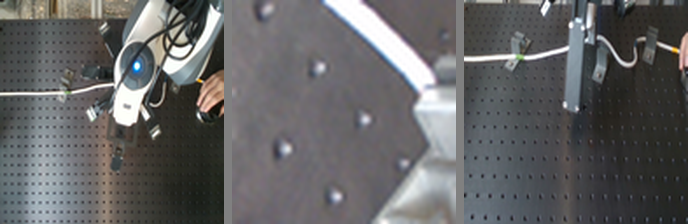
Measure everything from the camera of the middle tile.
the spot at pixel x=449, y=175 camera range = 16.8cm
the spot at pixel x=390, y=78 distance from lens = 17.5cm
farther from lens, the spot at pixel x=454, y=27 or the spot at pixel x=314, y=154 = the spot at pixel x=454, y=27
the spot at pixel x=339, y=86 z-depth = 16.0cm
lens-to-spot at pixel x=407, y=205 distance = 17.4cm
